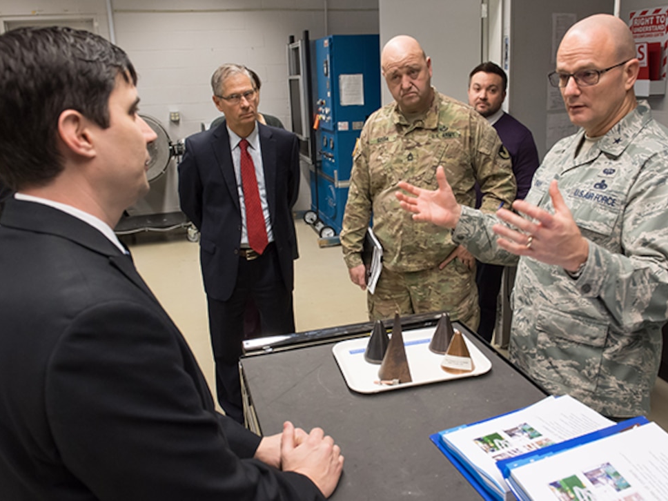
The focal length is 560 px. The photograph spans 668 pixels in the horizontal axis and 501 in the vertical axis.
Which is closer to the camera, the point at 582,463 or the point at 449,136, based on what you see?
the point at 582,463

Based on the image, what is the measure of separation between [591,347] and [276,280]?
158 cm

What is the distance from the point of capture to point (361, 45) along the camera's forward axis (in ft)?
17.0

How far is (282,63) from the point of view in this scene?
6.47 metres

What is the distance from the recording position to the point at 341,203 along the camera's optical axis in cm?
559

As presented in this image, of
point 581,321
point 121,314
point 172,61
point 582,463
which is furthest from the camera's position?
point 172,61

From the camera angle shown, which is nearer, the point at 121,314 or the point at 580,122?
the point at 121,314

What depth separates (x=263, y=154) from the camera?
268 centimetres

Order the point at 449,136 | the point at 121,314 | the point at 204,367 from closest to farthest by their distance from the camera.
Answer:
the point at 121,314 < the point at 449,136 < the point at 204,367

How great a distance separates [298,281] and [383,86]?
1.80 meters

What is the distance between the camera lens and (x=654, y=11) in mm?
3393

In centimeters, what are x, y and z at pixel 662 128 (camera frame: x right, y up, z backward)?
(87, 32, -147)

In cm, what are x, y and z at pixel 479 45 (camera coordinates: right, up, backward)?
(90, 128, -347)

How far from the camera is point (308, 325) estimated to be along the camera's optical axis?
3.89 m

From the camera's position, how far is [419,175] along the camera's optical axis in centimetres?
230

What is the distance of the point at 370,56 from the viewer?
5251mm

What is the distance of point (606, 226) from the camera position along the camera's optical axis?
1.42 m

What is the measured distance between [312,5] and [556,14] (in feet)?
11.8

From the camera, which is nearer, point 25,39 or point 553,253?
point 25,39

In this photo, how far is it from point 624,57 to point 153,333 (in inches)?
54.4

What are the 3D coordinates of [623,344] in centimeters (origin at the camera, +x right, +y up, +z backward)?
(76, -25, -147)

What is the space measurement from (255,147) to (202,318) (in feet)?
5.91

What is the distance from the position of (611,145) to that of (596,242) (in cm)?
26
